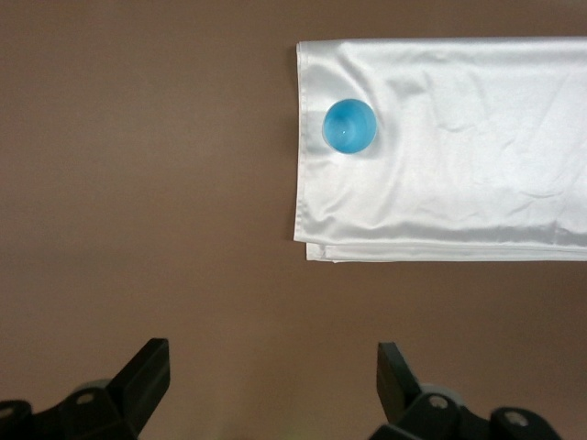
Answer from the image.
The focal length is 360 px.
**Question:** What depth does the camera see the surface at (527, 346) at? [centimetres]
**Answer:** Approximately 63.3cm.

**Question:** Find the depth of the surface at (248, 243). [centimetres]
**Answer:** About 61.0cm.

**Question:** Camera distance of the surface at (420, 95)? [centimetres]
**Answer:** Roughly 56.1cm from the viewpoint.

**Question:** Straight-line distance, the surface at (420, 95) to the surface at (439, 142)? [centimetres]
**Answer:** Roughly 8.1cm in a straight line.

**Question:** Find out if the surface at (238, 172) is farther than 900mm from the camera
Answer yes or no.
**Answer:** No

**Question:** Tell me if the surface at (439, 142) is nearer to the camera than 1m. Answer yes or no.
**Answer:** Yes

